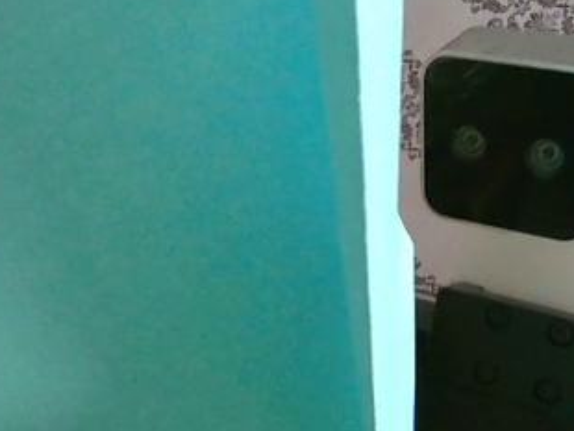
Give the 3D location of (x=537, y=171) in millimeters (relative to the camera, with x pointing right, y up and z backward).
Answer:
(56, 10, -159)

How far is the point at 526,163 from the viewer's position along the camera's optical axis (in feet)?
0.523

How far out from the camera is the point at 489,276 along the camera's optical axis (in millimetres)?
185

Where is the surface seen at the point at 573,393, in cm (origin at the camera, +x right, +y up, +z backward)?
(6.8, -4.2, -16.5)

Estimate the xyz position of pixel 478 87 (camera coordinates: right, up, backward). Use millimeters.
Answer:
(42, 28, -159)

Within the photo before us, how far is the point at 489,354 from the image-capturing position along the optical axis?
0.572 ft

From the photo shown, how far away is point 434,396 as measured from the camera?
7.17 inches

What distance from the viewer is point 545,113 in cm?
15.2

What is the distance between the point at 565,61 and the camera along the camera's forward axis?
149 mm

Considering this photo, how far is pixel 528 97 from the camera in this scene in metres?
0.153

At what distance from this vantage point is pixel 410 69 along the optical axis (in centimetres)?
68.8

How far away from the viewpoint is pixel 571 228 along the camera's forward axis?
0.159m
